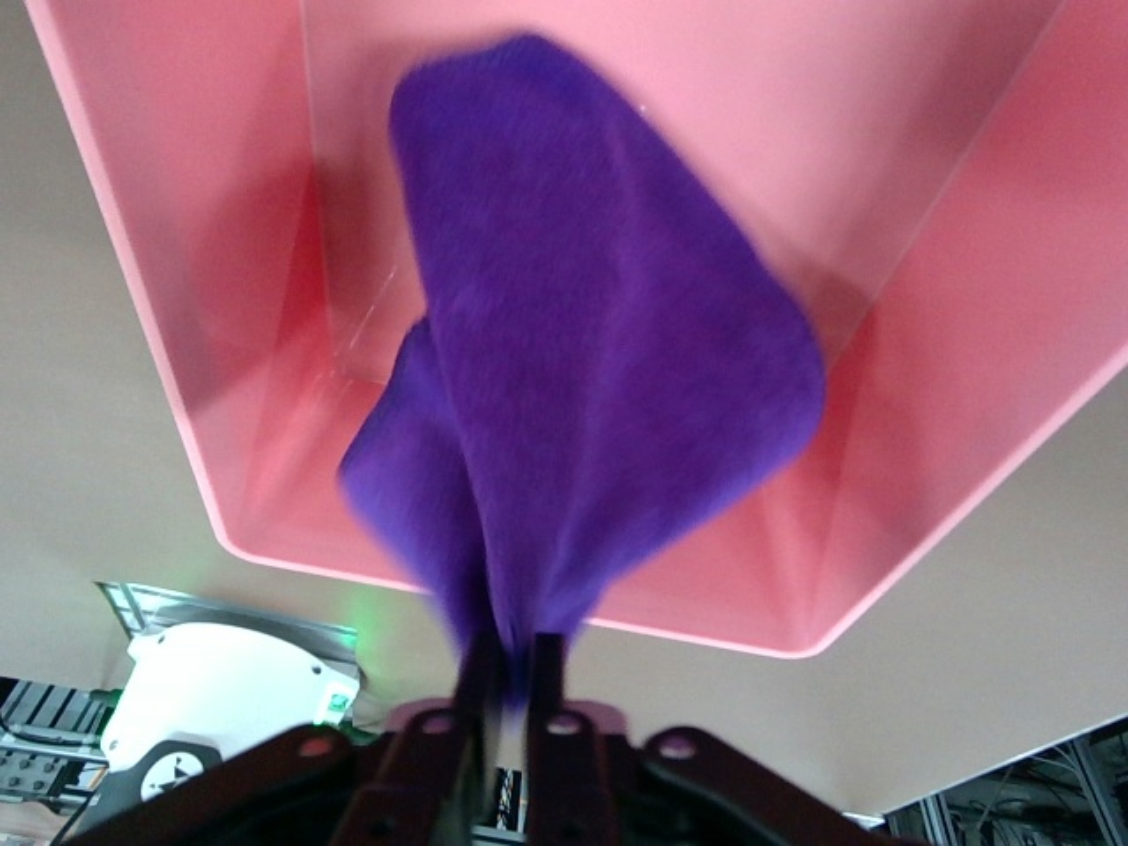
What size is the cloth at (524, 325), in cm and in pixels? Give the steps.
Actual size ≈ 13.6 cm
Opposite edges: (341, 474), (700, 184)
Apparent size = √((700 − 341)² + (474 − 184)²) = 461 px
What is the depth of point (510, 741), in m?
0.148
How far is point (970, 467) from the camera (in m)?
0.195
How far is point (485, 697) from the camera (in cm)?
13.2
